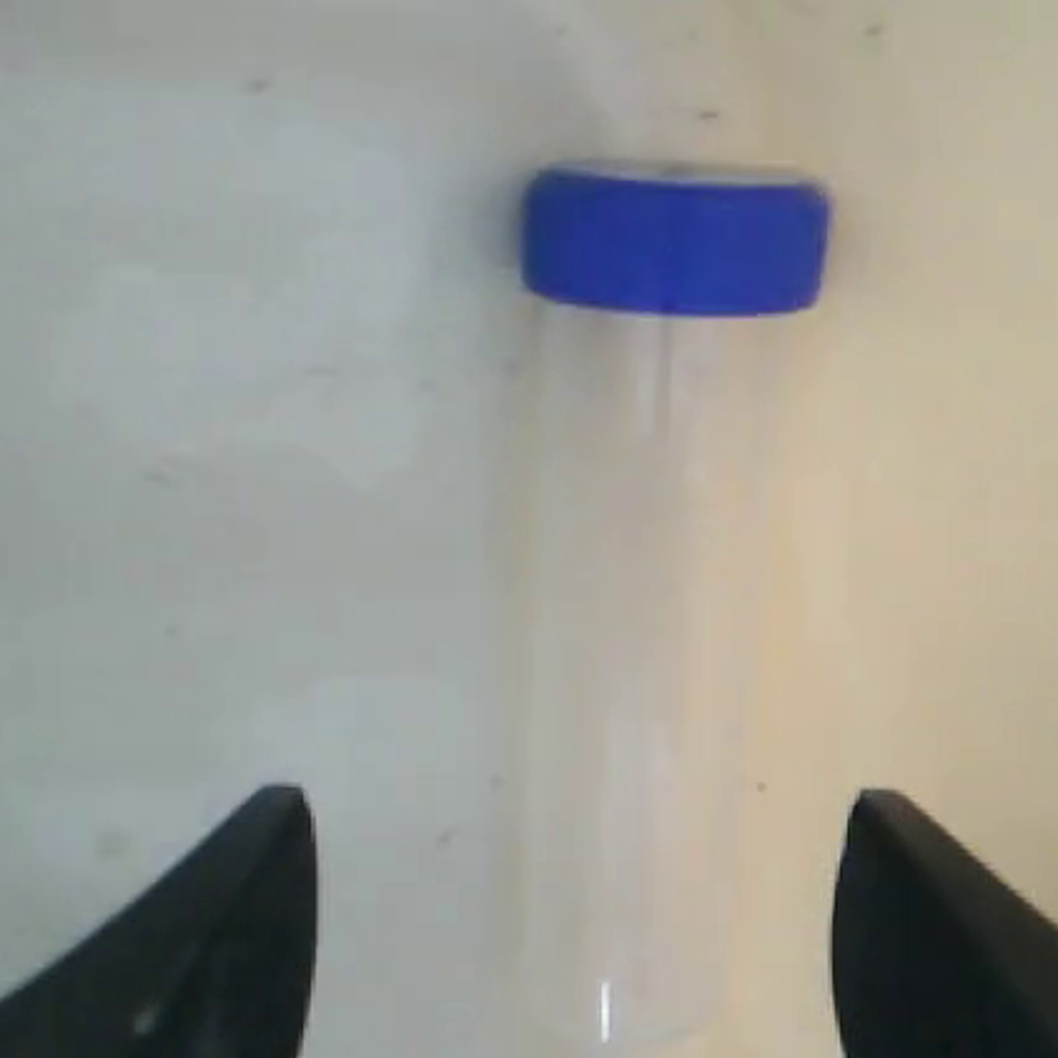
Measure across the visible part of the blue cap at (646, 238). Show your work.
True size ≈ 3.3 cm
Endpoints: (522, 231), (825, 250)
Size in pixels = √((825 - 522)² + (250 - 231)²) = 304 px
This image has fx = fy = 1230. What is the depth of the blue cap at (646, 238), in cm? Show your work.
Depth = focal length × true size / size in pixels = 1230 × 3.3 / 304 = 13.4 cm
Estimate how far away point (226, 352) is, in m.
0.133
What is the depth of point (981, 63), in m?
0.118
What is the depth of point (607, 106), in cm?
14.4
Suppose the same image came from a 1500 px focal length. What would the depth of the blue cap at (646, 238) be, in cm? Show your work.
Depth = focal length × true size / size in pixels = 1500 × 3.3 / 304 = 16.3 cm
